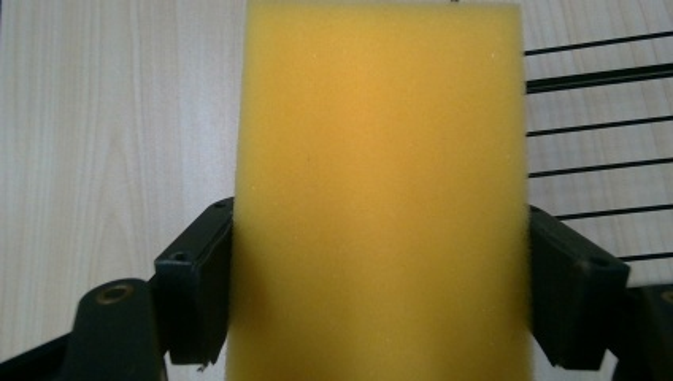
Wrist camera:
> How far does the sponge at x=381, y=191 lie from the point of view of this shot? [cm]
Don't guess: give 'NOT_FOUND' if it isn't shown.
About 6.6 cm.
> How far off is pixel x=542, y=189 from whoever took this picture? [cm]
About 16.7 cm.
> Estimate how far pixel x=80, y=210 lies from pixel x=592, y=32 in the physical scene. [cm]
About 28.6 cm.
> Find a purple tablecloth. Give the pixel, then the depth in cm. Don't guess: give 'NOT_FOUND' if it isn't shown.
NOT_FOUND
